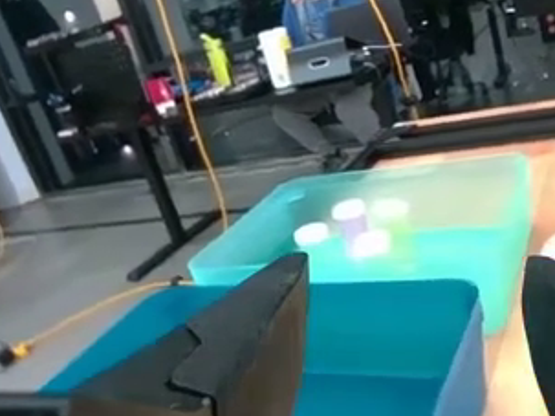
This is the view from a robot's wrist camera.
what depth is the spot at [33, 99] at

474.2 centimeters

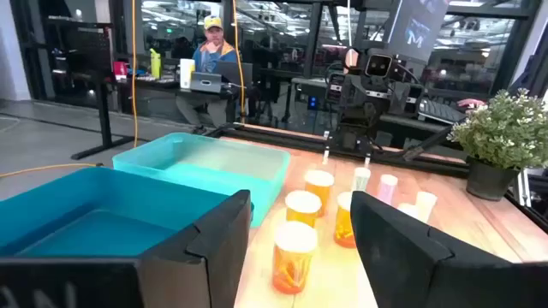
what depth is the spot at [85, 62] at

224.8 centimeters

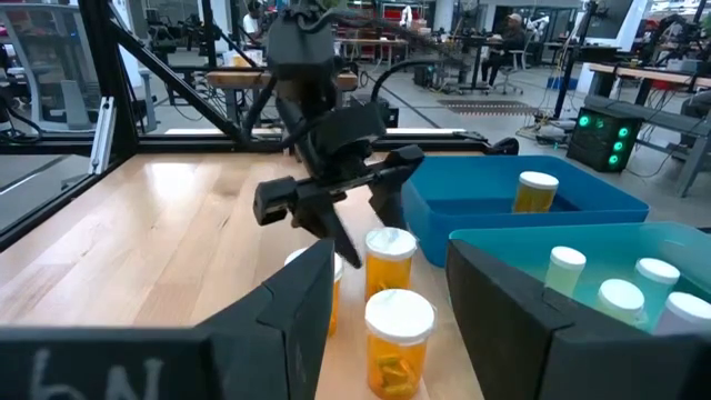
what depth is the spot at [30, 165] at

67.8 centimeters

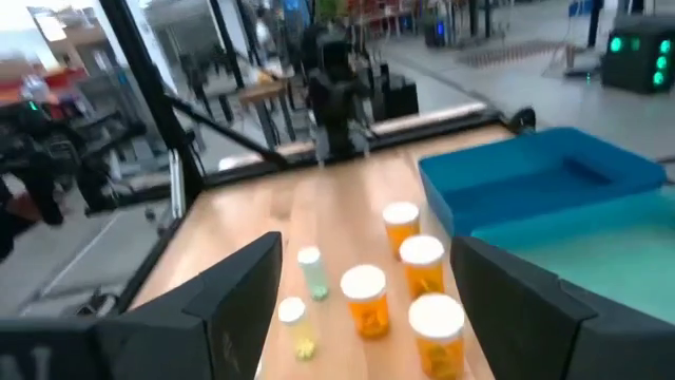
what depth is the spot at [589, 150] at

48.6 centimeters

